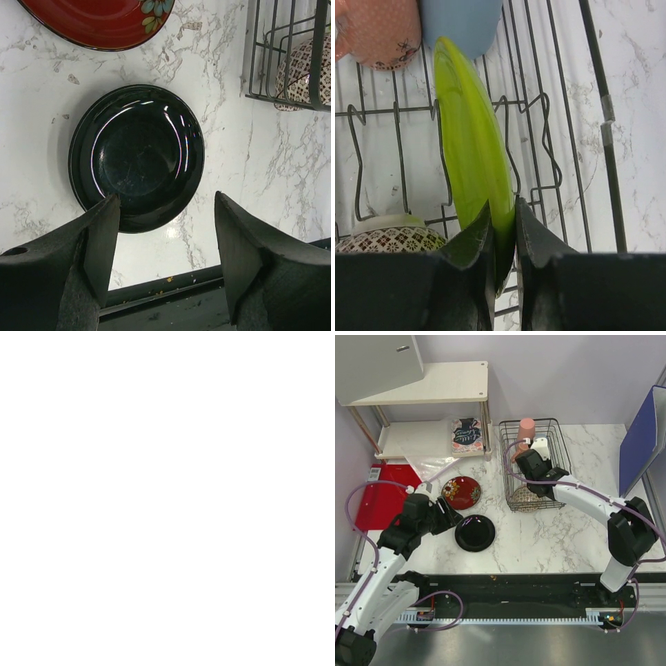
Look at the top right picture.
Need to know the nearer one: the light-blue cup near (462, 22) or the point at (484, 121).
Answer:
the point at (484, 121)
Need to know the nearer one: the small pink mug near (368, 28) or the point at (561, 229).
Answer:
the small pink mug near (368, 28)
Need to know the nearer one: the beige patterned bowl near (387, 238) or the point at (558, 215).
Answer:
the beige patterned bowl near (387, 238)
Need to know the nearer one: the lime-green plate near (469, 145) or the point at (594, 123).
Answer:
the lime-green plate near (469, 145)
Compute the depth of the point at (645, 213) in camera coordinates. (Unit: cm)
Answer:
34.6 cm
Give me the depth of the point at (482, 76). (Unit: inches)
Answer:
12.0 in
